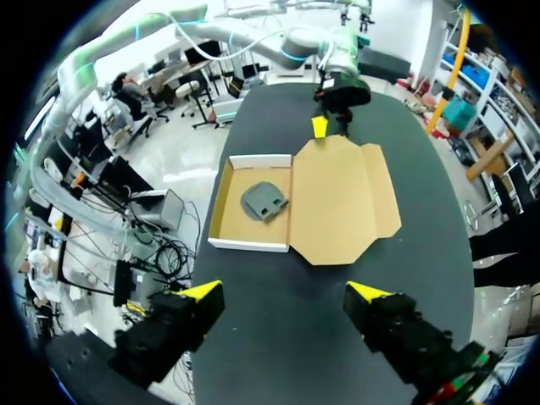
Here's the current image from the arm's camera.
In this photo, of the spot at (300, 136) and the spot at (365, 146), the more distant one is the spot at (300, 136).
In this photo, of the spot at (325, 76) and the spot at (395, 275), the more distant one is the spot at (325, 76).
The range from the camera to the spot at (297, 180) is 337 mm.
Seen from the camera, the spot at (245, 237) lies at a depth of 338 mm.
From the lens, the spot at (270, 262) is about 311 mm away.
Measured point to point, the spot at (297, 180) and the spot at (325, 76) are 261 mm apart.
